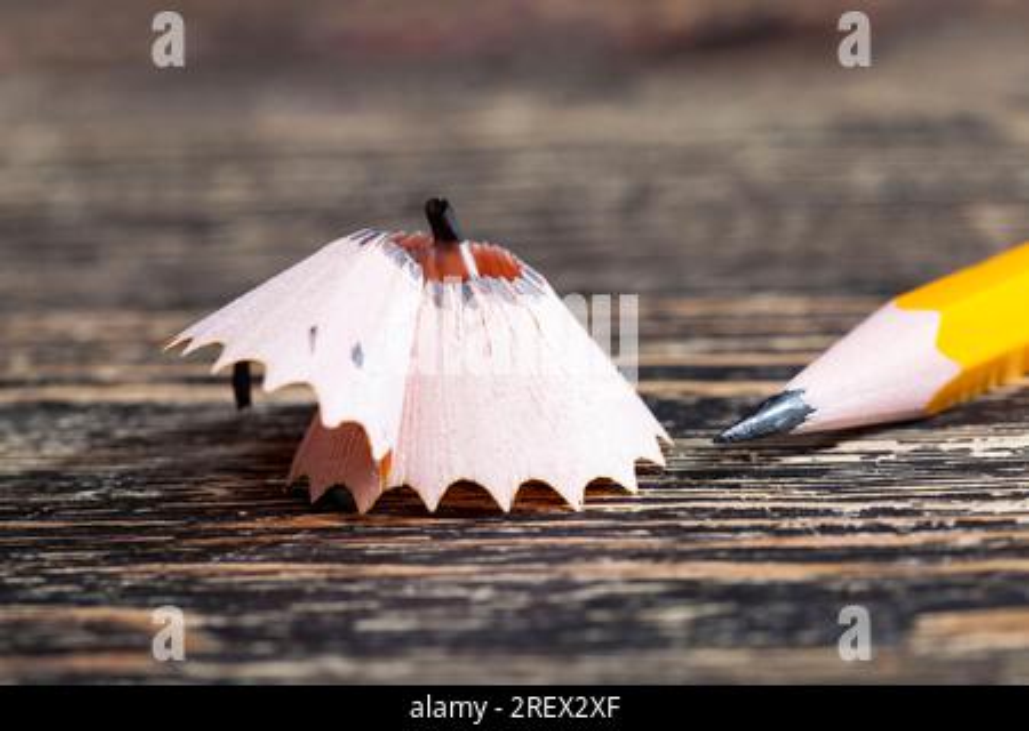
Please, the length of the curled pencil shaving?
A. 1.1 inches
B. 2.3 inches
A

